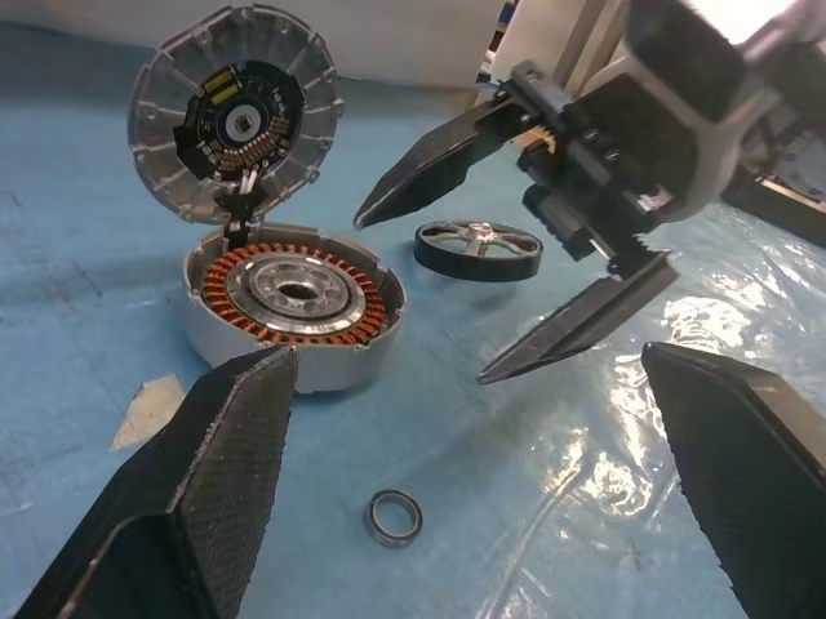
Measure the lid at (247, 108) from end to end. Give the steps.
Real span ≈ 8.8 cm
Edge pixels: (139, 173), (330, 59)
Span in the image = √((330 - 139)² + (173 - 59)²) = 222 px
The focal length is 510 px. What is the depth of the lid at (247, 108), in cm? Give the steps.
Distance = focal length · real span / span in the image = 510 · 8.8 / 222 = 20.2 cm
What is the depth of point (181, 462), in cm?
6.3
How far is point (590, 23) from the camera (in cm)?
100.2
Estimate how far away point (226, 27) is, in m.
0.173
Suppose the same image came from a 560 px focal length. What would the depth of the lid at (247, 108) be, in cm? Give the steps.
Distance = focal length · real span / span in the image = 560 · 8.8 / 222 = 22.2 cm
